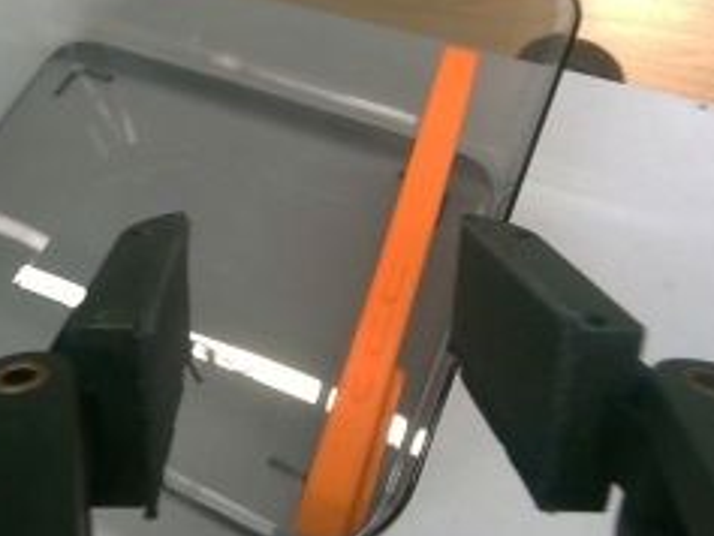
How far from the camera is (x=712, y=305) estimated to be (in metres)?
0.256

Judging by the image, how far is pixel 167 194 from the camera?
0.271 metres

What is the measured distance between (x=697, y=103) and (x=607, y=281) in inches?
3.78

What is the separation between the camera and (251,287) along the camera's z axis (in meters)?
0.254

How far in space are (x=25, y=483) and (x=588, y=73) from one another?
0.323m

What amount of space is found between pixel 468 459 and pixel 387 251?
0.304ft

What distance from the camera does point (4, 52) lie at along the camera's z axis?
30.4 centimetres

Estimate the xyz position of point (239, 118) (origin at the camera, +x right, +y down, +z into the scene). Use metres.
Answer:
(-0.053, -0.067, 0.287)

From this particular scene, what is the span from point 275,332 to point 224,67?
5.29 inches

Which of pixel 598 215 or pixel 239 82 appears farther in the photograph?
pixel 239 82

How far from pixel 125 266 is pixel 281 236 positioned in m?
0.181

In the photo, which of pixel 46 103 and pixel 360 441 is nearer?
pixel 360 441

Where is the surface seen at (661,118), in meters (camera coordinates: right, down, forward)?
(0.125, -0.063, 0.290)

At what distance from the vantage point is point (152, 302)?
2.95 inches

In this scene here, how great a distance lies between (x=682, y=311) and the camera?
255 millimetres

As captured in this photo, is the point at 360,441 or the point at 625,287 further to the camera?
the point at 625,287

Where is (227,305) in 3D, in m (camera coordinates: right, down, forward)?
(-0.050, 0.015, 0.250)

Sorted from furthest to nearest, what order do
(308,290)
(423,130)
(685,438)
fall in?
(308,290)
(423,130)
(685,438)

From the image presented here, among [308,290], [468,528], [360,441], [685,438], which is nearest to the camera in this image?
[685,438]

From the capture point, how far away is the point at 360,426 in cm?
15.7

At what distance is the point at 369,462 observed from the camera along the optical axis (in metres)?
0.157

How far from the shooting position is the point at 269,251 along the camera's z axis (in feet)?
0.855

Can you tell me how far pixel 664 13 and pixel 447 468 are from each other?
0.829 ft
